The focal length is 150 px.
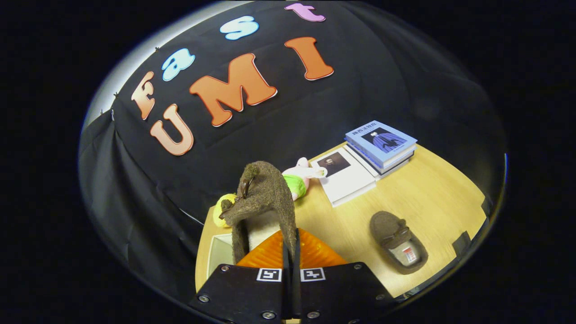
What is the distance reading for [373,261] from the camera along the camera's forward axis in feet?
0.795

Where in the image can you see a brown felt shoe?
(263, 198)

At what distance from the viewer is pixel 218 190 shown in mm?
861

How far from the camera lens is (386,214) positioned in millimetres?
287

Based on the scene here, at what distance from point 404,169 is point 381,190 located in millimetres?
132

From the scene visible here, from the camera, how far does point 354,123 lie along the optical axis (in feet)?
2.382

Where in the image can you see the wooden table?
[432, 193]

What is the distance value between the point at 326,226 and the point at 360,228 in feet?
0.337

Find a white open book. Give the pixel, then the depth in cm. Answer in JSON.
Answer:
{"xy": [346, 177], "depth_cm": 47.1}

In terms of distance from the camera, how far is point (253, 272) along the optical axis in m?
0.062

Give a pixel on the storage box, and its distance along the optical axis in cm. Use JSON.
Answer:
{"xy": [219, 254], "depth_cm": 29.5}

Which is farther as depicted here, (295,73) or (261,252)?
(295,73)

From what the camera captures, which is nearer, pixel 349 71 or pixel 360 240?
pixel 360 240

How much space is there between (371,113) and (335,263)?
86.1 centimetres

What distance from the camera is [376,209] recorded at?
0.361m

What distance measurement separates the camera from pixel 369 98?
0.644m

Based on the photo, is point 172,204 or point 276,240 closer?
point 276,240

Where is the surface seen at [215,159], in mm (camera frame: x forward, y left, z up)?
(744, 428, 52)

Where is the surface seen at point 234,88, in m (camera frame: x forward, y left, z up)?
(0.550, 0.267, 0.419)

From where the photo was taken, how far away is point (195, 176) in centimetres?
78.5

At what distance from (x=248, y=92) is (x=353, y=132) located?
50.9cm
